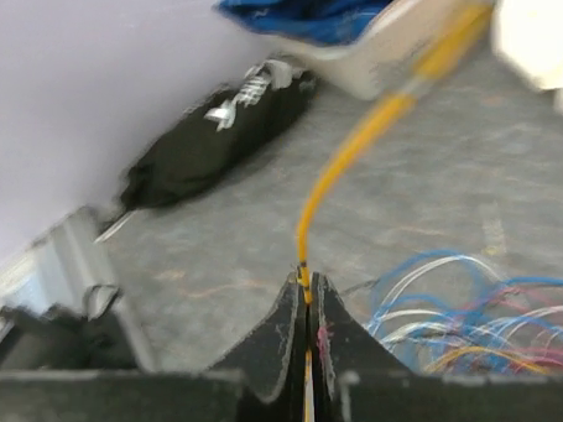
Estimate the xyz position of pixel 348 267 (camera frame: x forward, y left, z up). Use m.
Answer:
(0.454, -0.064, -0.054)

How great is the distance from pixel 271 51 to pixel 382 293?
17.69 inches

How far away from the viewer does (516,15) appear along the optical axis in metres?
0.484

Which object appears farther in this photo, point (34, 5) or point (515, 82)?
point (34, 5)

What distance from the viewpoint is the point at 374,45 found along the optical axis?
1.627ft

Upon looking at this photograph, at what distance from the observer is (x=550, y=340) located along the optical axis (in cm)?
33.9

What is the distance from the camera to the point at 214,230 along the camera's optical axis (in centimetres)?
56.3

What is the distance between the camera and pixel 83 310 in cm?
57.2

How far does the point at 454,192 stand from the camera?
17.81 inches

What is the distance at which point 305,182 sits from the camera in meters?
0.546

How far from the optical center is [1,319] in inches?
14.58

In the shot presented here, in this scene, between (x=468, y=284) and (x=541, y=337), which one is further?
(x=468, y=284)

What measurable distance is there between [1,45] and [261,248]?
370 mm

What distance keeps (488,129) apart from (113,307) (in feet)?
1.467

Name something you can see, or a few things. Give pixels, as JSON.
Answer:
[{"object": "yellow strand", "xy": [359, 134]}]

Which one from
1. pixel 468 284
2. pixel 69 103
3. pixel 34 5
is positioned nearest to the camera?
pixel 468 284

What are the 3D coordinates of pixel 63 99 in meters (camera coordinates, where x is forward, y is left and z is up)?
(0.623, 0.271, 0.139)

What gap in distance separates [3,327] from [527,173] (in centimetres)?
45.3
